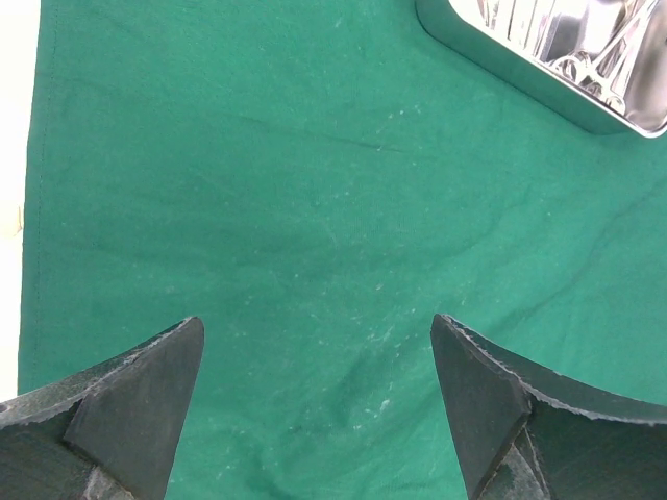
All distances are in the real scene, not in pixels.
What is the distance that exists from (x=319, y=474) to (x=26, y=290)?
225 mm

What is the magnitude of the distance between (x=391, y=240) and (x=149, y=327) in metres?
0.17

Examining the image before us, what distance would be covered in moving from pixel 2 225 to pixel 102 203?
49 millimetres

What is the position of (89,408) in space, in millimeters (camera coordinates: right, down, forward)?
(-49, 30, 78)

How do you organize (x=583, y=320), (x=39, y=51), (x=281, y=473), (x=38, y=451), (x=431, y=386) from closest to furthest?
1. (x=38, y=451)
2. (x=39, y=51)
3. (x=281, y=473)
4. (x=431, y=386)
5. (x=583, y=320)

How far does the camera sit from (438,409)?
12.98 inches

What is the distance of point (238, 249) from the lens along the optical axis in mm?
258

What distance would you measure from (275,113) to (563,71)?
0.822ft

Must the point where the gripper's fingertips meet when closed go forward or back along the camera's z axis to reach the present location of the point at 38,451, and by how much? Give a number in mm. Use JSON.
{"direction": "back", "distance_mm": 84}

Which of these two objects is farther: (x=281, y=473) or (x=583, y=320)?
(x=583, y=320)

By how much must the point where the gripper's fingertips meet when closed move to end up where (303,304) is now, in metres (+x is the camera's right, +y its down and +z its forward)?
(-0.017, 0.011, 0.131)

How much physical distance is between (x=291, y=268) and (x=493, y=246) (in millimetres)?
169

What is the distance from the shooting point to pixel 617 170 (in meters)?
0.37

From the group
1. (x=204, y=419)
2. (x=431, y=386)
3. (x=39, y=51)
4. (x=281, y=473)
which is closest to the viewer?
(x=39, y=51)

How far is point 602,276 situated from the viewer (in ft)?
1.26

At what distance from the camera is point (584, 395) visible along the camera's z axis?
2.98 inches

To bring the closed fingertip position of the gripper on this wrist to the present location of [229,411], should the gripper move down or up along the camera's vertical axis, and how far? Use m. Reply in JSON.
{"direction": "down", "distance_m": 0.081}

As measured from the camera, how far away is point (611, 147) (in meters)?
0.37

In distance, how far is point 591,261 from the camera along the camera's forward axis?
375mm

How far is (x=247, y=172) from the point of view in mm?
254

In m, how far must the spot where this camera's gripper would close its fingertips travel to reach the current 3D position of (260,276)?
0.13

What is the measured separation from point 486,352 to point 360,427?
0.23 meters

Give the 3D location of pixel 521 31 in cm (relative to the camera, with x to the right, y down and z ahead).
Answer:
(14.3, -17.5, 31.7)

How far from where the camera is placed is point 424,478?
0.33m

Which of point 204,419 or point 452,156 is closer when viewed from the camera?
point 204,419

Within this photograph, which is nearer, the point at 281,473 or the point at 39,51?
the point at 39,51

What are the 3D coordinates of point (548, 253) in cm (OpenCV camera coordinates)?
(18.3, 0.0, 35.4)
